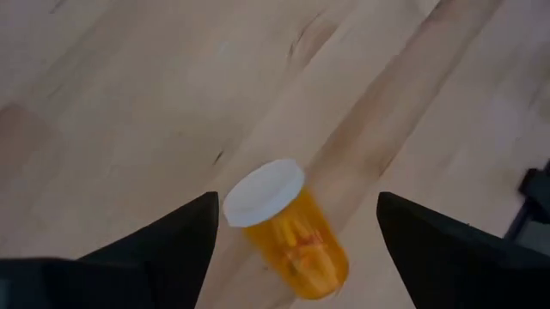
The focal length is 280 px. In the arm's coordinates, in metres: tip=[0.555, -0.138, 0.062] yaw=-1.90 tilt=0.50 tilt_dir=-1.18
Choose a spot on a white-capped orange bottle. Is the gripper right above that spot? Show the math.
White-capped orange bottle: pixel (270, 205)
Where the gripper would land: (285, 199)
Gap right in the picture: about -0.007 m
Gap up in the picture: about -0.002 m
Picture right, in the arm's axes = (cos(yaw), sin(yaw)) = (cos(-1.90), sin(-1.90)) = (-0.323, -0.946)
Picture up, in the arm's axes = (-sin(yaw), cos(yaw)) = (0.946, -0.323)
Move = gap right * picture right + gap up * picture up = -0.007 * (-0.323, -0.946) + (-0.002) * (0.946, -0.323) = (0.000, 0.007) m
New position = tip + move = (0.555, -0.138) + (0.000, 0.007) = (0.555, -0.131) m
Distance to move = sqrt(0.000^2 + 0.007^2) = 0.007 m
Lined up (within 0.02 m)? 0.007 < 0.02, so yes
